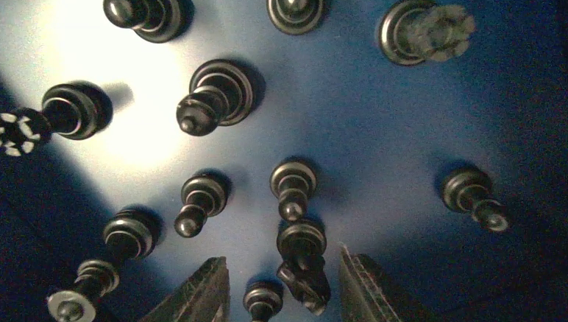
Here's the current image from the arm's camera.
camera-to-blue box near (382, 129) distance:
99 mm.
point (528, 292) z-depth:
117 mm.
point (324, 159) depth from viewpoint:
104 mm.
point (421, 239) range from camera:
114 mm.
distance from the blue box near (382, 129) to point (421, 239):
45 mm.
